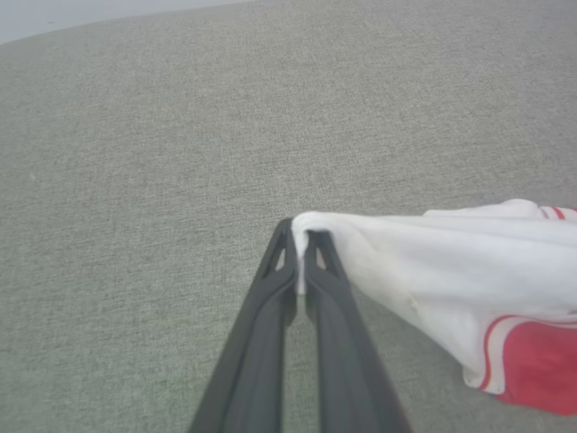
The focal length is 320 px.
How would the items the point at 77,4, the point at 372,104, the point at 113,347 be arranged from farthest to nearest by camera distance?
the point at 77,4 → the point at 372,104 → the point at 113,347

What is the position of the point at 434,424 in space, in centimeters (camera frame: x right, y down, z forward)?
(6.0, 8.5, 12.8)

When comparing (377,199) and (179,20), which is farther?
(179,20)

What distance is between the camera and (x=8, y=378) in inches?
5.92

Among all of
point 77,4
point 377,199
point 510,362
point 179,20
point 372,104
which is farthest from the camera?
point 77,4

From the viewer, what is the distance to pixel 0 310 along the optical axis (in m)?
0.167

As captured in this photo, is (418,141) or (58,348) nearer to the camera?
(58,348)

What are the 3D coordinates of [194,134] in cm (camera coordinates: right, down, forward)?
(-6.3, -5.5, 21.9)

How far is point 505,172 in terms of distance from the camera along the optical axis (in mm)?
179

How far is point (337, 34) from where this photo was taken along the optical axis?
28.2 cm

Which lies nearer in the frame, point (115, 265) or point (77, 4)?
point (115, 265)

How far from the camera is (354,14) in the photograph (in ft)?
1.001

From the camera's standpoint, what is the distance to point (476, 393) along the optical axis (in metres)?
0.131

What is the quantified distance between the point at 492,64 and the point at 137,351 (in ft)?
0.998

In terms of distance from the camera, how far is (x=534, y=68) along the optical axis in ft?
0.750

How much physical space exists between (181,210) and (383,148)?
0.126m

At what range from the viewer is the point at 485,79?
8.83 inches

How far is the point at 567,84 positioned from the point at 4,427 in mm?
388

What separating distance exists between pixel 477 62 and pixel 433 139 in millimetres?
102

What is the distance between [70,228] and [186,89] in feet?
0.427

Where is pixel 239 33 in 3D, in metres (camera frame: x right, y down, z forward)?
(-0.047, -0.176, 0.303)

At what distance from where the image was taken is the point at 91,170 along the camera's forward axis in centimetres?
21.0

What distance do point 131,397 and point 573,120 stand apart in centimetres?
30.1
